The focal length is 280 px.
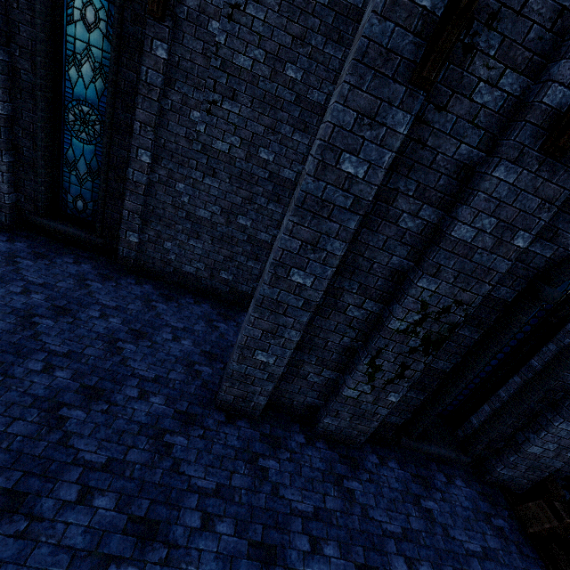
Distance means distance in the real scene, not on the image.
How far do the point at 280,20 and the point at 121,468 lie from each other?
7598 mm

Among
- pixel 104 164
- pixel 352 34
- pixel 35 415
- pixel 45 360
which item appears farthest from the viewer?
pixel 104 164

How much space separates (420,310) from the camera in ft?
13.2

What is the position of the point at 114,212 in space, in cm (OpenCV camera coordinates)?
(-419, -178, 700)

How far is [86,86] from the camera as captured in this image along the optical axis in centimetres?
602

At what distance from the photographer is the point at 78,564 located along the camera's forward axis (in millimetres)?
2939

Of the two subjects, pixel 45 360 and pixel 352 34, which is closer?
pixel 45 360

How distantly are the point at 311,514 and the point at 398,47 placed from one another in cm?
582

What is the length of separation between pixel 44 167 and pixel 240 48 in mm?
5130

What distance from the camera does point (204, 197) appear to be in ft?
21.6

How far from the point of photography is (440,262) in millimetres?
3674

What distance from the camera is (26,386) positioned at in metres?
4.18

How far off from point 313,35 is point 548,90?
4123mm

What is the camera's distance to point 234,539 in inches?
141

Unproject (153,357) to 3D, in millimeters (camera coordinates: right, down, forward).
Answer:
(-2510, 1387, 5445)

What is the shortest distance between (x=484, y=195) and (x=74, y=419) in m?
6.11

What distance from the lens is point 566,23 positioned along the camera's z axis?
2.81 m

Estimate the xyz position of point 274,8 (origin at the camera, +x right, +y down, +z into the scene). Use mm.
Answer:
(-182, -4905, 5055)

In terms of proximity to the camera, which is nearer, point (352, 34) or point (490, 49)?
point (490, 49)

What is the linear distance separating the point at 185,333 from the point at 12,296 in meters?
3.24

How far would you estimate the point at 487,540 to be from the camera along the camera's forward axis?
4.84 m

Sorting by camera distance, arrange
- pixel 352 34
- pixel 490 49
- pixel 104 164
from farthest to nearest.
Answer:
1. pixel 104 164
2. pixel 352 34
3. pixel 490 49

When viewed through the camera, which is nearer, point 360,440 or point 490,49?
point 490,49
